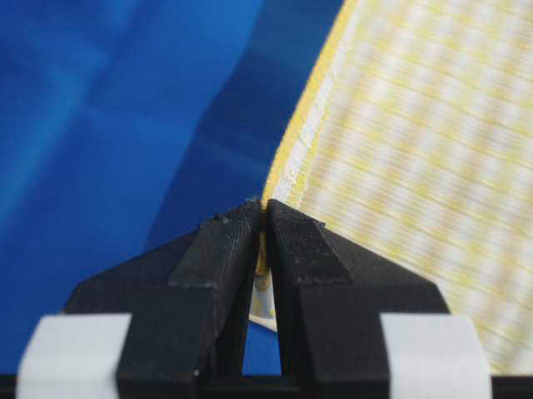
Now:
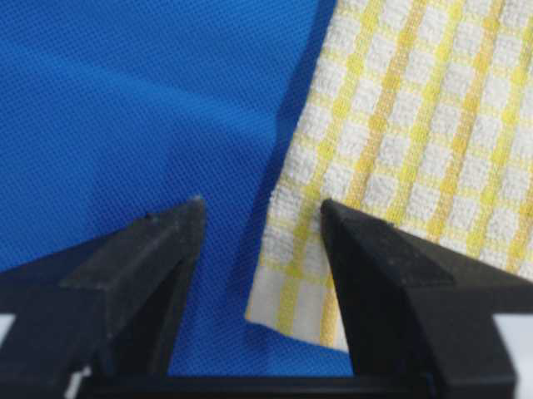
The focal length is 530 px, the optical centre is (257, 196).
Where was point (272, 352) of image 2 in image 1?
out of view
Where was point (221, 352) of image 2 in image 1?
out of view
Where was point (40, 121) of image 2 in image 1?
hidden
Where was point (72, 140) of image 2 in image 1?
hidden
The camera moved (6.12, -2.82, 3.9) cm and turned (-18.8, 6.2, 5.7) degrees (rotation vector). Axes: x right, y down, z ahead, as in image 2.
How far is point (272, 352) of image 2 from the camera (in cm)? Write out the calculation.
Match in image 1: out of view, so can't triangulate
Depth by eye: about 16.2 cm
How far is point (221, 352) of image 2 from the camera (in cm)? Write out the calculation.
Match in image 1: out of view, so can't triangulate
Depth by eye: about 16.1 cm
